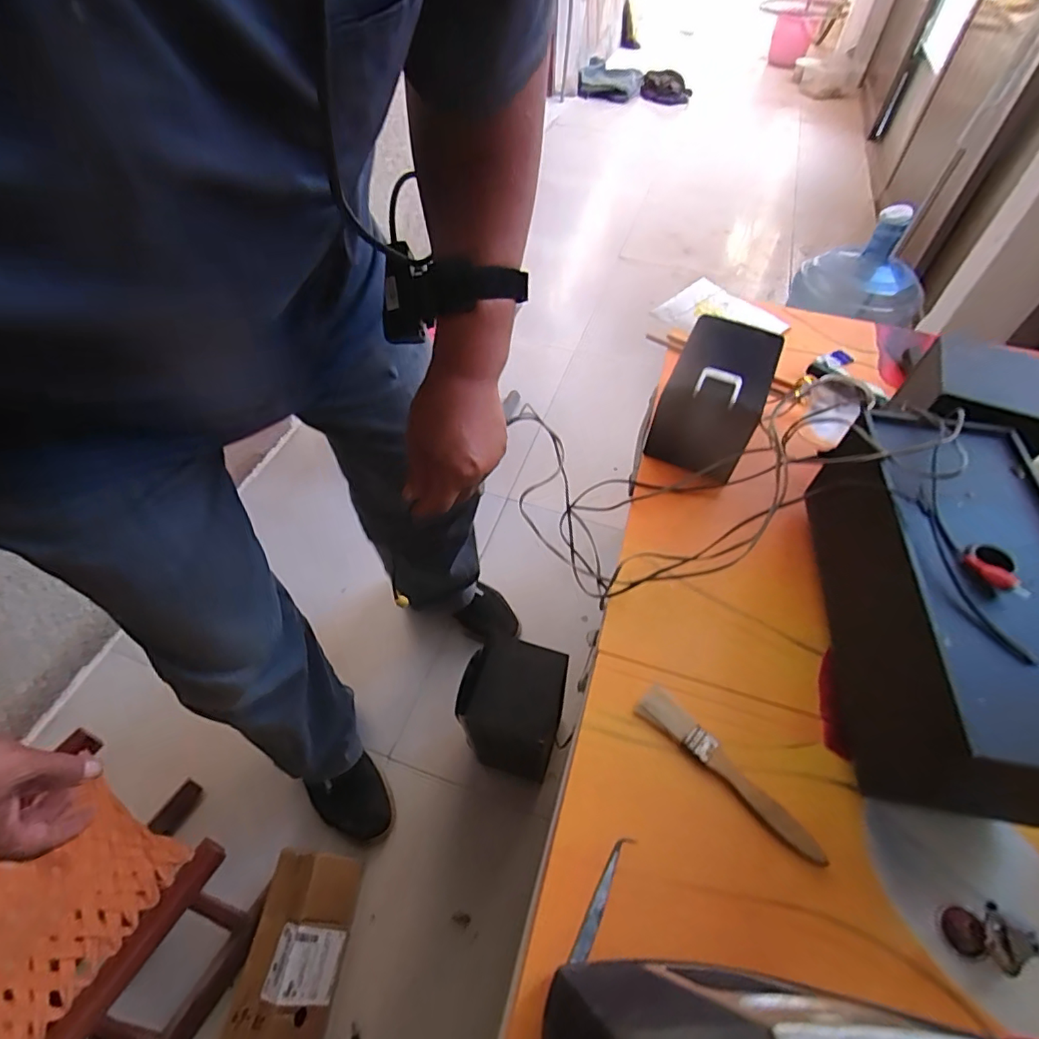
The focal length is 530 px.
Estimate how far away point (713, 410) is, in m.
0.516
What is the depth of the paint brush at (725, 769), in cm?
39.0
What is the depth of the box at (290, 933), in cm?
69.8
